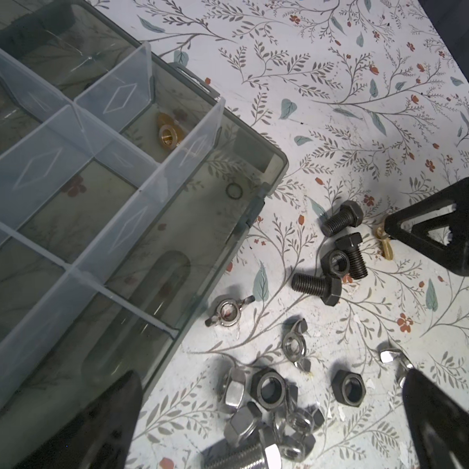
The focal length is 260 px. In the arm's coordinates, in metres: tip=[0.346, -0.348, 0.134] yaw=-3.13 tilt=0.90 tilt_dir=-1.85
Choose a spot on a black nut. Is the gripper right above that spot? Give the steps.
Black nut: pixel (348, 386)
Where the gripper would land: (219, 364)
Offset right in the image ≈ 0.107 m
Offset up in the image ≈ -0.017 m
Image right, in the arm's axes = (cos(yaw), sin(yaw)) = (cos(-3.13), sin(-3.13)) = (-1.000, -0.012)
Image up, in the arm's axes = (-sin(yaw), cos(yaw)) = (0.012, -1.000)
Move = offset right · image right + offset up · image up = 0.107 · (-1.000, -0.012) + (-0.017) · (0.012, -1.000) = (-0.107, 0.016) m
Target = tip + move = (0.346, -0.348) + (-0.107, 0.016) = (0.239, -0.332) m
Distance to move = √((-0.107)² + 0.016²) = 0.108 m
Lined up (within 0.02 m)? 0.108 ≥ 0.02, so no
